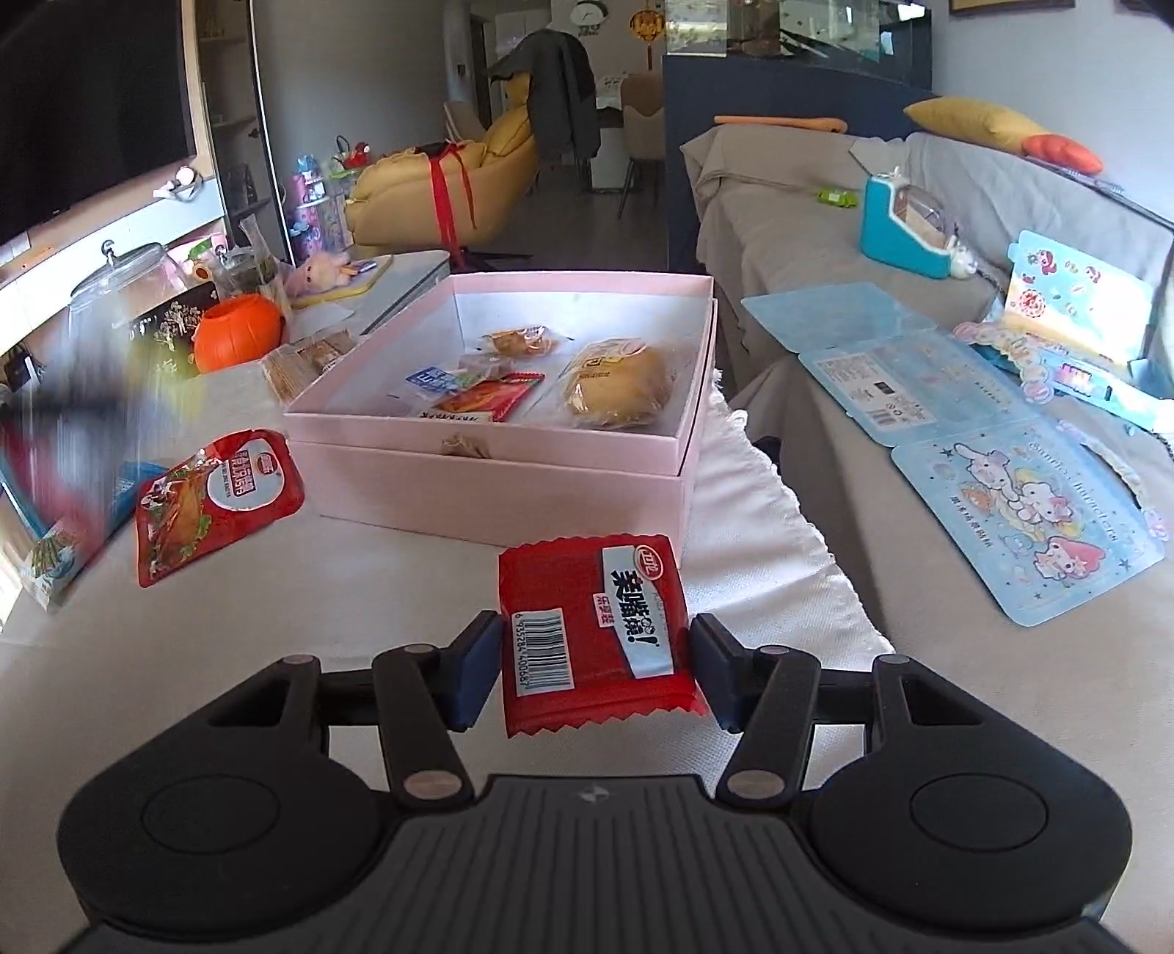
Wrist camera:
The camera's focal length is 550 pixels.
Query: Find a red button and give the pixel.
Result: I don't see the red button anywhere in the frame.
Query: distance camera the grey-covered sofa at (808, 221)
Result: 1045 millimetres
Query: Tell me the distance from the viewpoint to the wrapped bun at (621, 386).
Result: 302 millimetres
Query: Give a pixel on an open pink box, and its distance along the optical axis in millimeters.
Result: (500, 456), 219 millimetres
